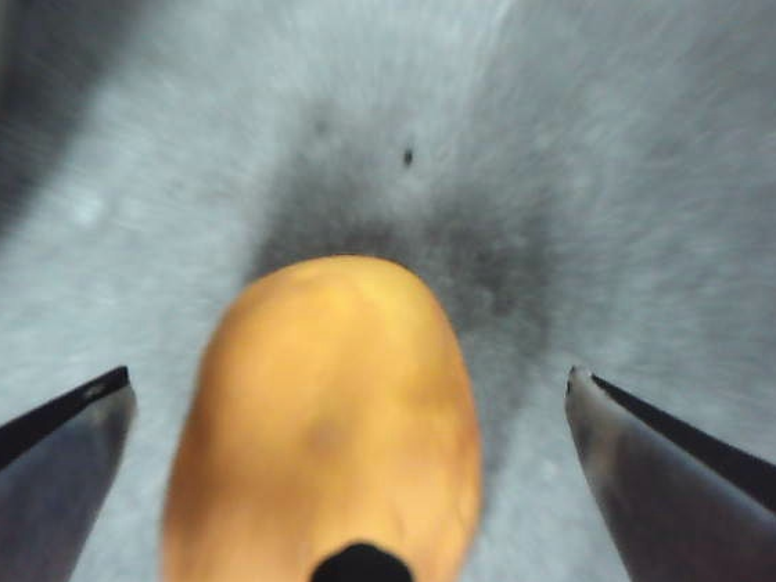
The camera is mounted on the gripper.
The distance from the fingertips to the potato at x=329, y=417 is 3.4cm.
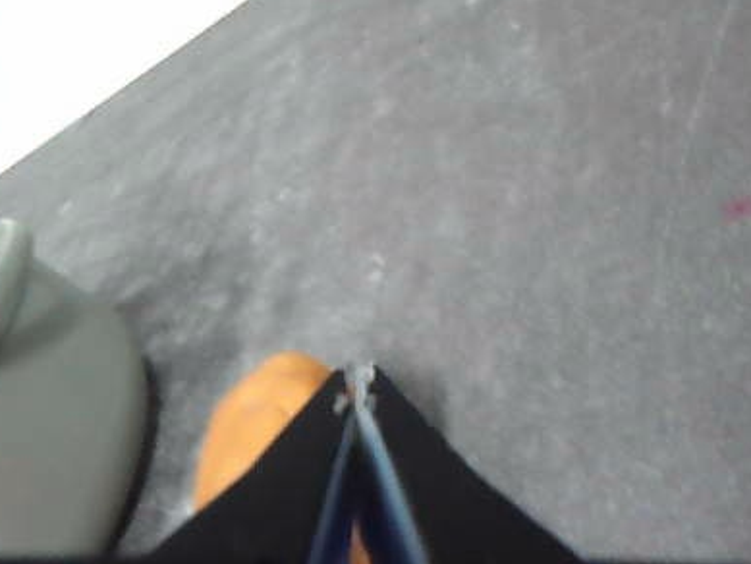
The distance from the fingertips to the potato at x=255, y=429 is 12.4cm.
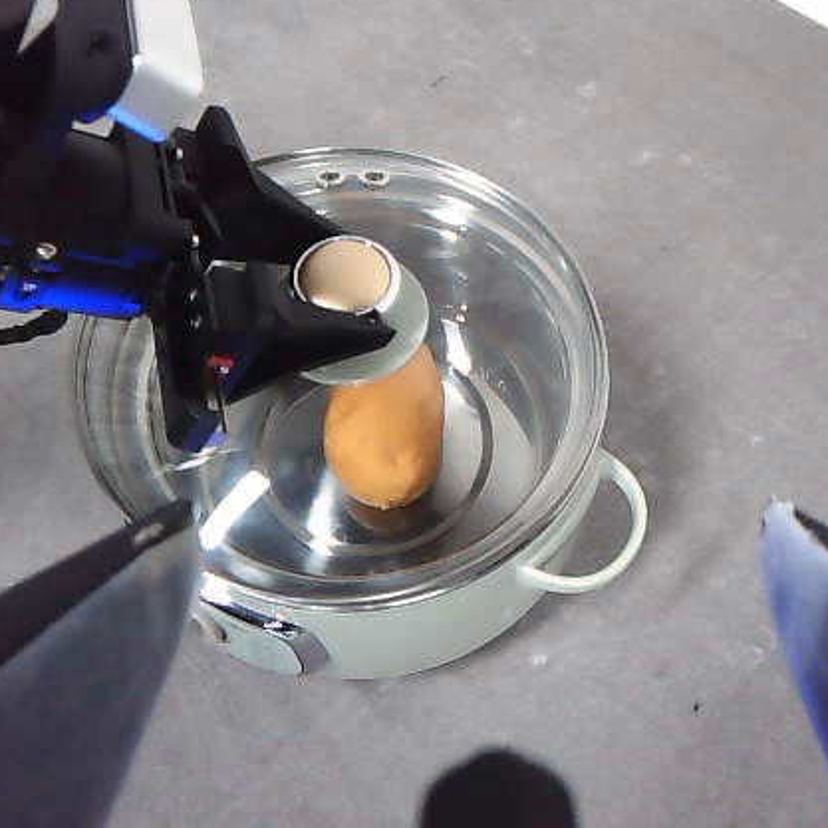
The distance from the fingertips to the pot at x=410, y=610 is 25.5cm.
